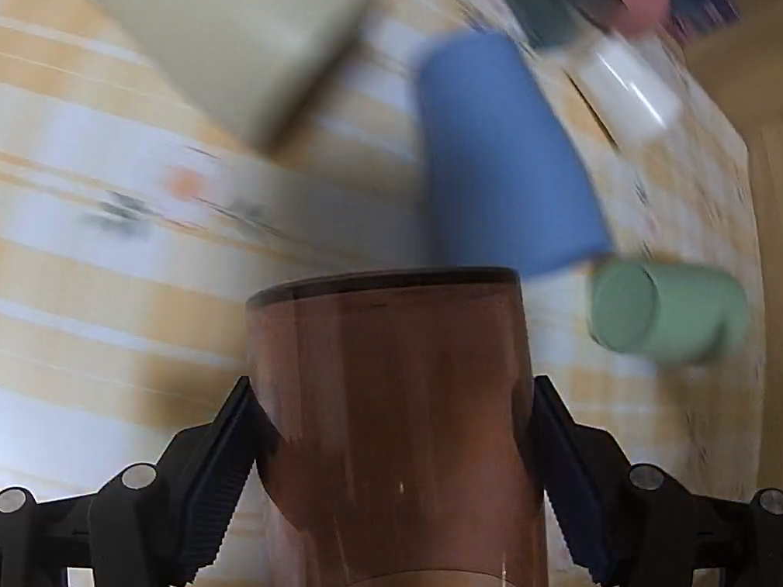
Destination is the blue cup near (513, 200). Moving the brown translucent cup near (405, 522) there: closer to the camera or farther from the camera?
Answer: Farther
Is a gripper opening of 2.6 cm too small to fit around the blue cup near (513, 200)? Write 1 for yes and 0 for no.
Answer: 1
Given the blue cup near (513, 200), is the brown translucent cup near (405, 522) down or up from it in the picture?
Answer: Down
